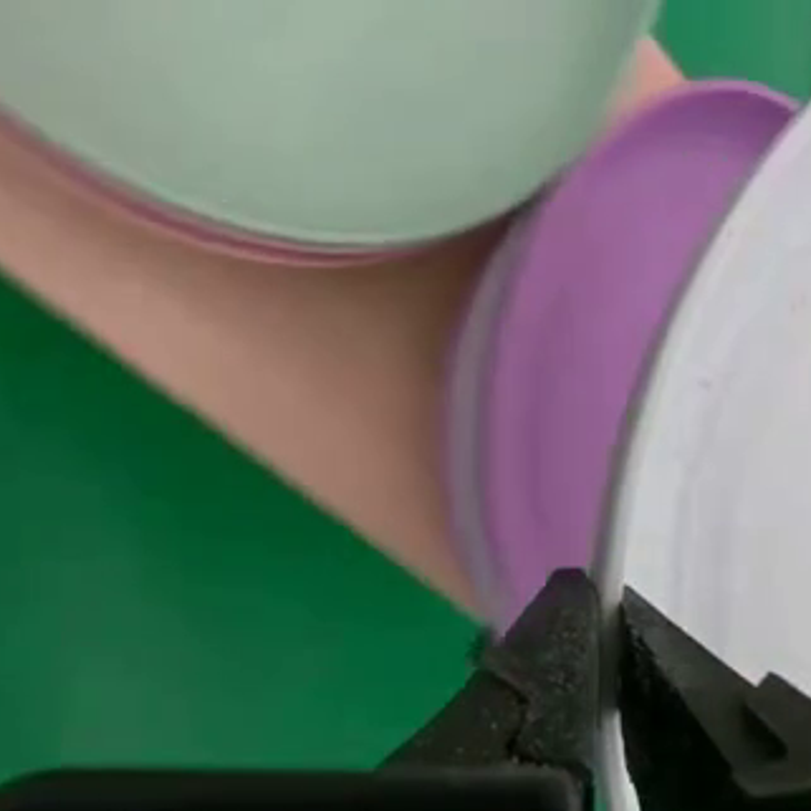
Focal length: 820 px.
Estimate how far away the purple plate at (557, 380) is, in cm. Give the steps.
True span ≈ 14.7 cm
Opposite edges: (468, 567), (690, 83)
Span in pixels = √((690 - 468)² + (567 - 83)²) = 532 px
Depth = focal length · true span / span in pixels = 820 · 14.7 / 532 = 22.7 cm
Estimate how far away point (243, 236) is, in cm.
17.9
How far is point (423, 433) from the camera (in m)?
0.24
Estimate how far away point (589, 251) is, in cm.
22.3
